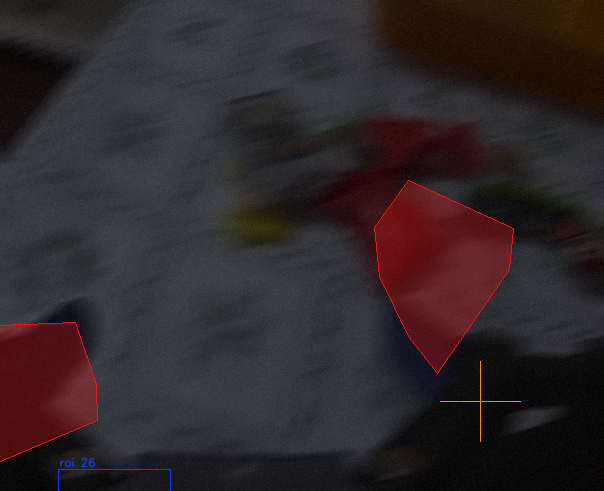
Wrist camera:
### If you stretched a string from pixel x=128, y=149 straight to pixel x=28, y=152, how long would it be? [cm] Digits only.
5.8

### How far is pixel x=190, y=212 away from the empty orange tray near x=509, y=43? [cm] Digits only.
25.2

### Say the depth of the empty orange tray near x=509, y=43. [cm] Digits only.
34.7

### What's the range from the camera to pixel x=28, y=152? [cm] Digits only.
27.0

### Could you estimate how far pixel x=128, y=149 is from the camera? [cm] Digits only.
29.3

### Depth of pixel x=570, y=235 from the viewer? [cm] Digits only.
30.0

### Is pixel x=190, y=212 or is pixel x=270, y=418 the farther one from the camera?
pixel x=190, y=212

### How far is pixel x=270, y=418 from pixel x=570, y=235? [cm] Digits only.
20.5

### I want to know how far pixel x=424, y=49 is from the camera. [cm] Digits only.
37.3

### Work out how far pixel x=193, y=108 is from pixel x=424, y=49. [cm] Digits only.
17.8

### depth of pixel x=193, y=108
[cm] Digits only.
31.7

